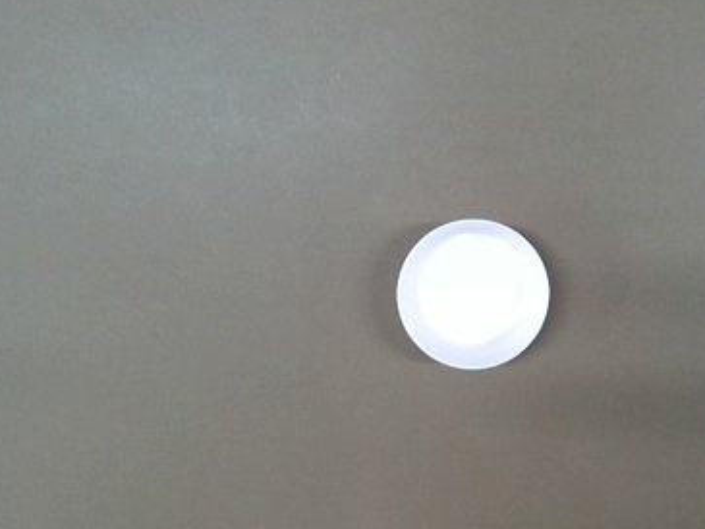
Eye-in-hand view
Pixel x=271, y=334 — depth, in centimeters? It's 65.3 centimeters away.
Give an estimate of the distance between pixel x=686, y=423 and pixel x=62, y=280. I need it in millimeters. About 548 millimeters apart.
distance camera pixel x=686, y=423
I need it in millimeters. It's about 607 millimeters away.
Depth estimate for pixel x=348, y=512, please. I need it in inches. Estimated at 26.0 inches.
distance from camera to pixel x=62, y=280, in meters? 0.672 meters.
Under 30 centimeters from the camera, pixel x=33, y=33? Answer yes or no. No.
